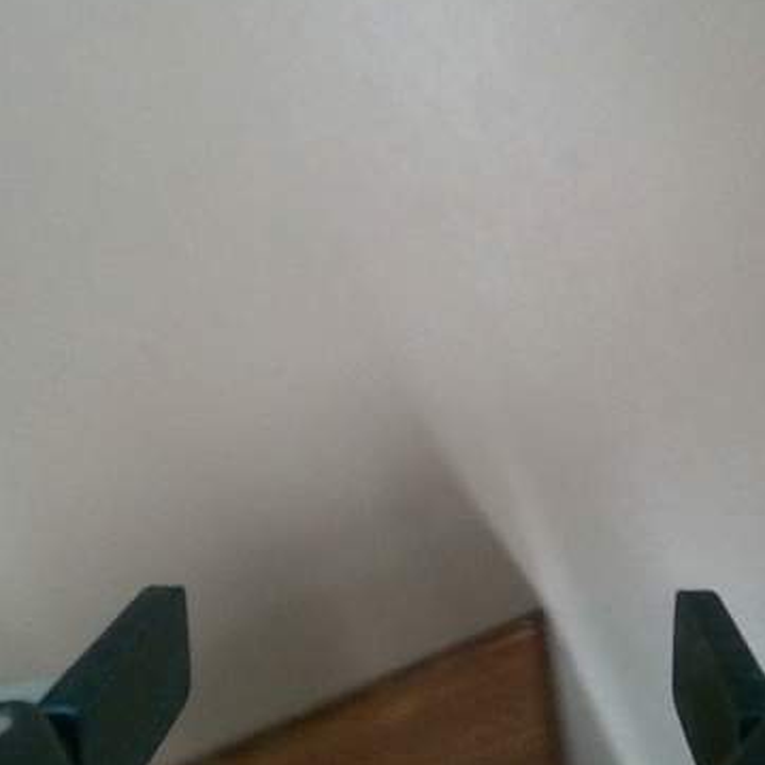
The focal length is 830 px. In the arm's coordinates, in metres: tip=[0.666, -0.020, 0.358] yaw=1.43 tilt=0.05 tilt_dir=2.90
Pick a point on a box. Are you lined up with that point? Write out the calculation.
Box: pixel (414, 746)
Spot straight below the gripper: (464, 394)
Offset right in the image ~ -0.028 m
Offset up in the image ~ -0.178 m
Image right, in the arm's axes = (cos(yaw), sin(yaw)) = (cos(1.43), sin(1.43)) = (0.140, 0.990)
Image up, in the arm's axes = (-sin(yaw), cos(yaw)) = (-0.990, 0.140)
Move = offset right * image right + offset up * image up = -0.028 * (0.140, 0.990) + (-0.178) * (-0.990, 0.140) = (0.172, -0.053) m
New position = tip + move = (0.666, -0.020) + (0.172, -0.053) = (0.838, -0.073) m
Distance to move = sqrt(0.172**2 + (-0.053)**2) = 0.180 m
Lined up (within 0.02 m)? 0.180 >= 0.02, so no
